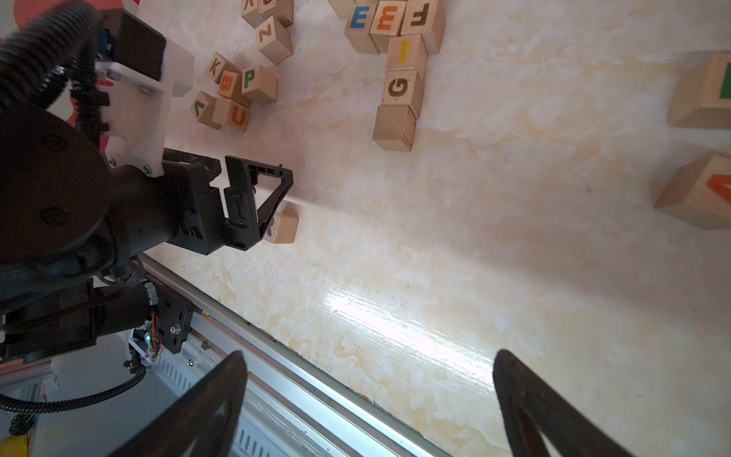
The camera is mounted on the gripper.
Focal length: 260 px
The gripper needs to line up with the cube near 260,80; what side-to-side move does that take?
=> Left: 0.131 meters
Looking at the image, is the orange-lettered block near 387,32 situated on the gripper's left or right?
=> Right
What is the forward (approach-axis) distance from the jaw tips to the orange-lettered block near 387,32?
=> 0.223 meters
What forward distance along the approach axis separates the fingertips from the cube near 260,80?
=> 0.285 meters
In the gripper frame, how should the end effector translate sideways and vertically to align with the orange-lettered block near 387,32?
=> Right: 0.017 meters, up: 0.129 meters
